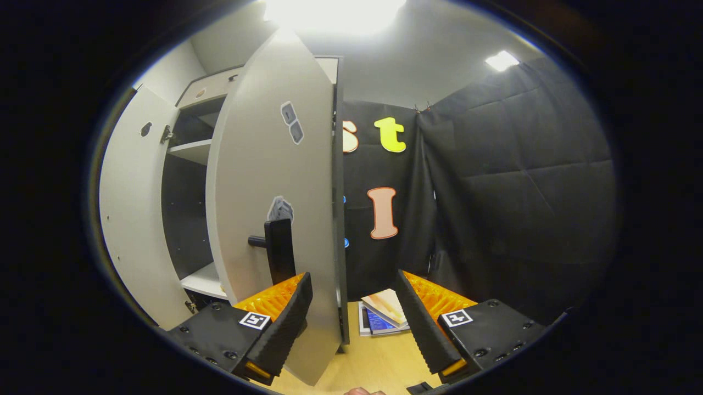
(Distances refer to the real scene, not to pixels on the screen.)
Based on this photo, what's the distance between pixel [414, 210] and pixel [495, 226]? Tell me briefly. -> It comes to 0.482 m.
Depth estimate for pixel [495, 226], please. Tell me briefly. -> 0.532 m.
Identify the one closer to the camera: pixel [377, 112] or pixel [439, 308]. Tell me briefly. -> That's pixel [439, 308].
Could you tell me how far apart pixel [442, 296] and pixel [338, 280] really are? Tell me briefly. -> About 0.262 m, straight-line.
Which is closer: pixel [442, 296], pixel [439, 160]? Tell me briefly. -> Going with pixel [442, 296].
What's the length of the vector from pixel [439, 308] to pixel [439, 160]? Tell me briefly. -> Approximately 0.962 m.
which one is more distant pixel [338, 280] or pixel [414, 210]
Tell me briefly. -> That's pixel [414, 210].
